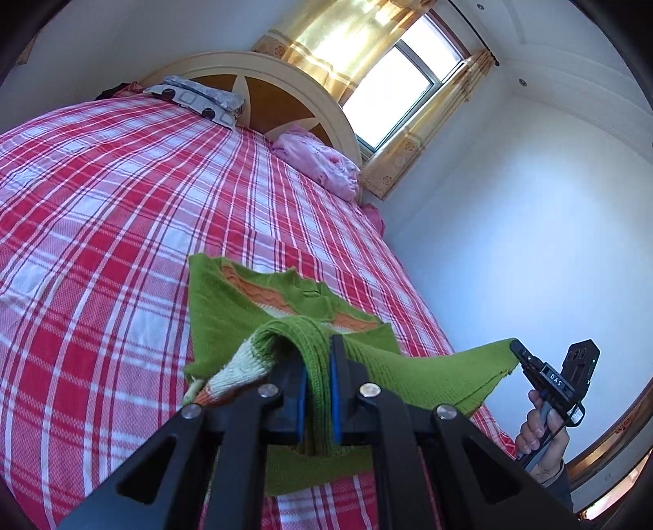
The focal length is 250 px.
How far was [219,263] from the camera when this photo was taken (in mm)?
311

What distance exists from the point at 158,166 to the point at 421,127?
1.813 metres

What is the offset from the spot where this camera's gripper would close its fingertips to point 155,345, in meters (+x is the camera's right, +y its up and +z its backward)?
(-0.154, -0.028, -0.066)

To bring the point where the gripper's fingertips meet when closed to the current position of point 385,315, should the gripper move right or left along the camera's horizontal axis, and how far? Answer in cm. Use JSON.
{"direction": "right", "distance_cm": 16.5}

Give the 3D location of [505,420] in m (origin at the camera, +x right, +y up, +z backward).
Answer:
(1.048, -0.795, -0.947)

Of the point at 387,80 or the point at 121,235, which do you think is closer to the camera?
the point at 121,235

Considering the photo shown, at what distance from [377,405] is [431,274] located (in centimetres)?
203.4

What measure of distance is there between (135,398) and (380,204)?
2175 mm

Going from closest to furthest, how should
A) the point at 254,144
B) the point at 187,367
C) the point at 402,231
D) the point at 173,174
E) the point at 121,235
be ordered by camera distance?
the point at 187,367 < the point at 121,235 < the point at 173,174 < the point at 254,144 < the point at 402,231

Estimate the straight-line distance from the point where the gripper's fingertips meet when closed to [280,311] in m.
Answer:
0.224

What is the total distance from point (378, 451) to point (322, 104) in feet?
5.810

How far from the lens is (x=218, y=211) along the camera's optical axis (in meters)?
0.438

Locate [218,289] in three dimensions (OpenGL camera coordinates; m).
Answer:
(-0.113, -0.012, -0.266)

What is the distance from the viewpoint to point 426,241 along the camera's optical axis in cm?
203.5

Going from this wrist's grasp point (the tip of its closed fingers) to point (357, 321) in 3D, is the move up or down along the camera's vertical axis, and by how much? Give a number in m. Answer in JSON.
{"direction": "down", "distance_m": 0.047}

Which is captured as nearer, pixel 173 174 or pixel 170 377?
pixel 170 377

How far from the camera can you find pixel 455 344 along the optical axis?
59.15 inches

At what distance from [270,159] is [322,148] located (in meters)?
0.455

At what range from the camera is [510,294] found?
1.257 meters

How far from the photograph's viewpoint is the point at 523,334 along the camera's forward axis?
3.653ft

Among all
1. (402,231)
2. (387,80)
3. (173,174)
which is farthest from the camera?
(402,231)

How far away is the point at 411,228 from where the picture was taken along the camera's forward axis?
2.219 meters

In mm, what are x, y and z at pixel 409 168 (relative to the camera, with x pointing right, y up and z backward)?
(723, 880, -1764)

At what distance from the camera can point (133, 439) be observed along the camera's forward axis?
12.2cm

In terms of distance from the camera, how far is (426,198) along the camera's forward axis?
6.994 ft

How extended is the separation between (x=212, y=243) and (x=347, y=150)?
1.547 m

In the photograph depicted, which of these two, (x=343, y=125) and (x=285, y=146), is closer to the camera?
(x=285, y=146)
